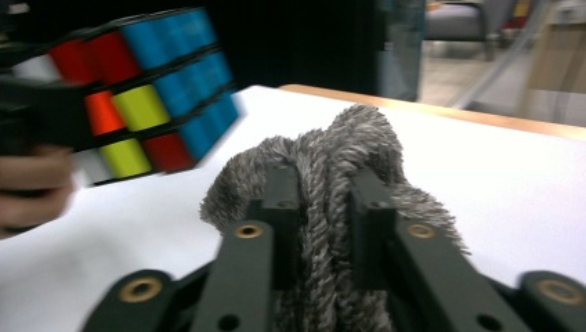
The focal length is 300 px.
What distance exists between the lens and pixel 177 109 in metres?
0.11

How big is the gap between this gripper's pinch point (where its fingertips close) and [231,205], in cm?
5.3

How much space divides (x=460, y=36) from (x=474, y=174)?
3241 millimetres

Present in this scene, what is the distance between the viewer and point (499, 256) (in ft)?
0.72

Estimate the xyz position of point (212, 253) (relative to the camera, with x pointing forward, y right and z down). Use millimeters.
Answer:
(261, -69, 76)

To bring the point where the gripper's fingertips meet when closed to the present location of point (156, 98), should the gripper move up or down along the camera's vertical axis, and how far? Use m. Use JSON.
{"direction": "up", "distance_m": 0.032}

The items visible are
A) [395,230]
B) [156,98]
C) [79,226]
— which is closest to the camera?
[395,230]

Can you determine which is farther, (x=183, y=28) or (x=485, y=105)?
(x=485, y=105)

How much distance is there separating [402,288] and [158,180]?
36.8 centimetres

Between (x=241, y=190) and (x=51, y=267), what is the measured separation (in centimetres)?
25.4

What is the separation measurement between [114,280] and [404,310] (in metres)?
0.26

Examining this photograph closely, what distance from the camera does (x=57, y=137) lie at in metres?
0.11

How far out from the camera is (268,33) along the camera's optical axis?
57.97 inches

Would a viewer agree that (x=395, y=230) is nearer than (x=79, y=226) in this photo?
Yes

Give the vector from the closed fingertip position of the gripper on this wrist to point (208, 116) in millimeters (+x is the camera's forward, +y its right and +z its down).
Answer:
(10, -43, -29)

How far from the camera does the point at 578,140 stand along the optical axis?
1.077 feet

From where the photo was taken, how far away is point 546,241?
0.735 feet

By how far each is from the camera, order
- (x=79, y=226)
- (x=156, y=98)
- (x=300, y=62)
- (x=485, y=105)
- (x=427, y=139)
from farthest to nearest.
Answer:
(x=485, y=105), (x=300, y=62), (x=427, y=139), (x=79, y=226), (x=156, y=98)

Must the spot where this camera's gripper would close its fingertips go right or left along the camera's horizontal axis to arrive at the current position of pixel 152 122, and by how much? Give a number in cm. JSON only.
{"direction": "left", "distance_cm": 5.9}

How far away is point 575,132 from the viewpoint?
370 mm

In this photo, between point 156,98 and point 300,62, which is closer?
point 156,98

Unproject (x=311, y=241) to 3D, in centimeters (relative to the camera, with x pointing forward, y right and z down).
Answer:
(8.4, 0.6, 2.1)

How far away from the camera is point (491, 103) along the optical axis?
6.094ft

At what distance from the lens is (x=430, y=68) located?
2.84m

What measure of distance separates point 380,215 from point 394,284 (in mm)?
16

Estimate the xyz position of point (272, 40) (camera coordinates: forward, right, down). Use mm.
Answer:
(1507, -94, -634)

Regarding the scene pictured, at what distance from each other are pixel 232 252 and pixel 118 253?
10.47 inches
